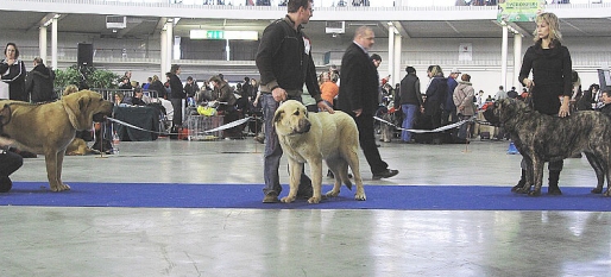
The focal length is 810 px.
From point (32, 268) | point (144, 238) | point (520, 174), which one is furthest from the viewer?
point (520, 174)

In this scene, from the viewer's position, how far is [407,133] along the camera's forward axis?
59.3 feet

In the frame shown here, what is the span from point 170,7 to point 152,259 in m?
35.1

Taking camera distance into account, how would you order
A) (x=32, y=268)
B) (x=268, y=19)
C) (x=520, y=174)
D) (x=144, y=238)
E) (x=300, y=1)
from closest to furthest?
(x=32, y=268) < (x=144, y=238) < (x=300, y=1) < (x=520, y=174) < (x=268, y=19)

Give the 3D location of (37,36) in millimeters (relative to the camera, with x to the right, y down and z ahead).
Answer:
(-15286, -5830, 46054)

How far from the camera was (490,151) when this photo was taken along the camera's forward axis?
15198 millimetres

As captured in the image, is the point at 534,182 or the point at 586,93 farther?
the point at 586,93

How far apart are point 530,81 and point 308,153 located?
2524 mm

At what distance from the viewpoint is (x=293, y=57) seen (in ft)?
21.6

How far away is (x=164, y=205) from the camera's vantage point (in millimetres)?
6415

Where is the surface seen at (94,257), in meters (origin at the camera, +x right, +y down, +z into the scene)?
(-1.10, 0.62, 4.21)

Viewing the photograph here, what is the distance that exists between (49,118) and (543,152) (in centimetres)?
433

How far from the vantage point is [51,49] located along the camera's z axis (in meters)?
41.3

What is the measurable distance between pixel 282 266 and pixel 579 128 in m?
4.05

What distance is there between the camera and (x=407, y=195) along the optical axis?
7.22 metres

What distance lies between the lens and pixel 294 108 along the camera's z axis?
5.98 meters

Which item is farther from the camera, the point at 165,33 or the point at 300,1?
the point at 165,33

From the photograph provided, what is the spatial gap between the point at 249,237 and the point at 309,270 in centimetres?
102

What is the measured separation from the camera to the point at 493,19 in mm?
38850

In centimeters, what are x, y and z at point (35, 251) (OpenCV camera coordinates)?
(-146, 61, 435)

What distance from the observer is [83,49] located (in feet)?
72.1

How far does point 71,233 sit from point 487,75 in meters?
44.0

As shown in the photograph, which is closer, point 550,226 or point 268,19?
point 550,226
